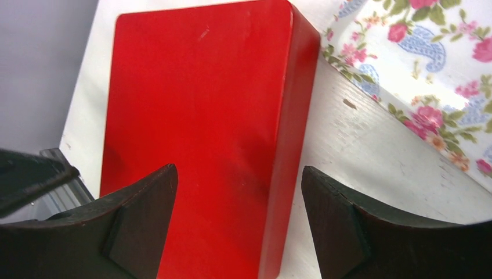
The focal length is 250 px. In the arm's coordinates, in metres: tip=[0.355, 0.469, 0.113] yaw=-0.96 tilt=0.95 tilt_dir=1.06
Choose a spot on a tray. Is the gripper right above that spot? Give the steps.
Tray: pixel (418, 64)
Where the gripper would land: (260, 164)
Gap right in the picture ≈ 0.092 m
Gap up in the picture ≈ 0.071 m
Picture right, in the arm's axes = (cos(yaw), sin(yaw)) = (cos(-0.96), sin(-0.96)) = (0.574, -0.819)
Picture up, in the arm's axes = (-sin(yaw), cos(yaw)) = (0.819, 0.574)
Move = gap right × picture right + gap up × picture up = 0.092 × (0.574, -0.819) + 0.071 × (0.819, 0.574) = (0.111, -0.035) m
Goal = tip + move = (0.355, 0.469) + (0.111, -0.035) = (0.466, 0.434) m
Length of the move = √(0.111² + (-0.035)²) = 0.116 m
Lined up (within 0.02 m)? 0.116 ≥ 0.02, so no
